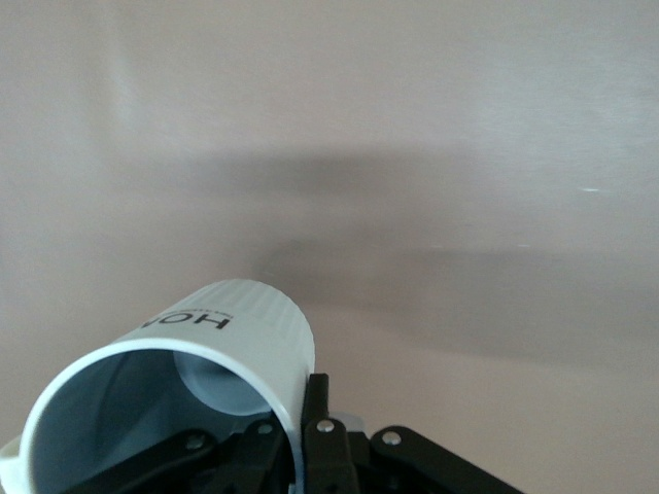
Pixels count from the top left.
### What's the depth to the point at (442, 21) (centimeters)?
Maybe 25.4 centimeters.

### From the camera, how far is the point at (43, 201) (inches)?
I'd estimate 14.9 inches.

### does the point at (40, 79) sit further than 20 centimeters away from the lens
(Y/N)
Y.

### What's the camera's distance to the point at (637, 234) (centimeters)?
Around 25.3 centimeters.

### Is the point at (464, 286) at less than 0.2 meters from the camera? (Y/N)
N.

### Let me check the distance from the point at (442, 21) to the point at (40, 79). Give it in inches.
Around 13.4 inches, point to point.

